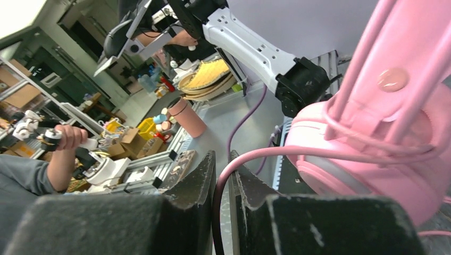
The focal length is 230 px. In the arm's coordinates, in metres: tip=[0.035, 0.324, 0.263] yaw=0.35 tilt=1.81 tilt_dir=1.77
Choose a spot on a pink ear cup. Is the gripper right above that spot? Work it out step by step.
Pink ear cup: pixel (414, 183)
Going straight down, the gripper lands: below the image
Gap right in the image ≈ 0.093 m
Gap up in the image ≈ -0.022 m (measured in the arm's xy plane; from this camera angle, the point appears above the landing spot)
Image right, in the arm's axes = (cos(yaw), sin(yaw)) = (cos(0.35), sin(0.35)) = (0.939, 0.343)
Image up, in the arm's axes = (-sin(yaw), cos(yaw)) = (-0.343, 0.939)
Move = gap right × image right + gap up × image up = 0.093 × (0.939, 0.343) + (-0.022) × (-0.343, 0.939) = (0.095, 0.011) m
Target = tip + move = (0.035, 0.324) + (0.095, 0.011) = (0.130, 0.335) m
Length of the move = √(0.095² + 0.011²) = 0.096 m
Lined up (within 0.02 m)? 0.096 ≥ 0.02, so no
